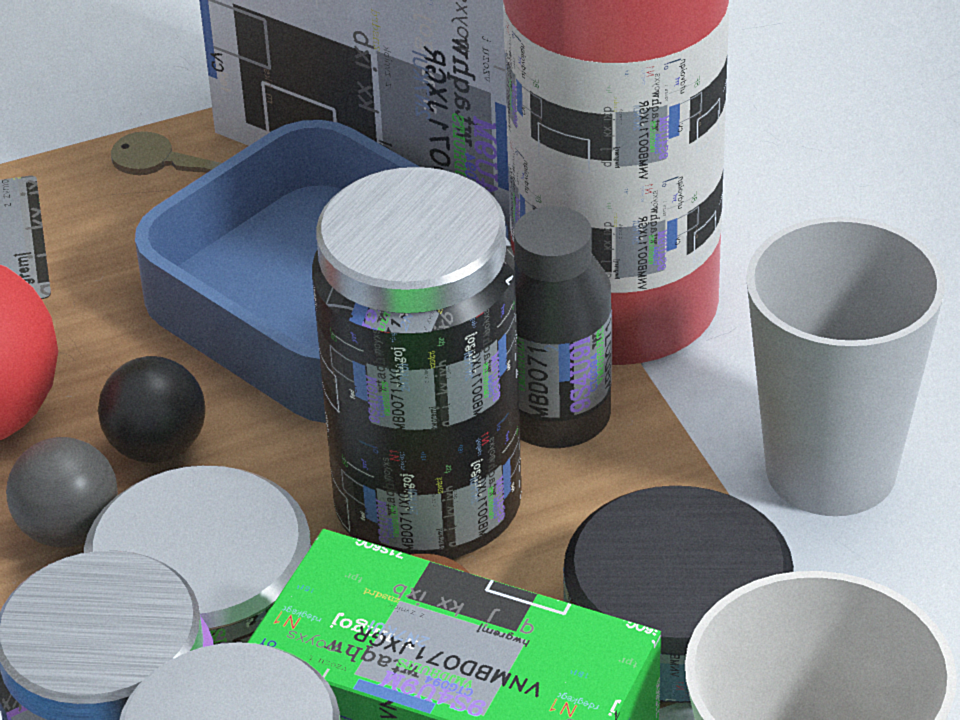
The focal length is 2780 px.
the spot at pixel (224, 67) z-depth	1247 millimeters
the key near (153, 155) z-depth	1263 millimeters
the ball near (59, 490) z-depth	1058 millimeters
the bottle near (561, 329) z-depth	1076 millimeters
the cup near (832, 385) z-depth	1031 millimeters
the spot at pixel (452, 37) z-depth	1152 millimeters
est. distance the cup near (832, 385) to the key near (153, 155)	377 millimeters
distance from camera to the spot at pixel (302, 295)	1189 millimeters
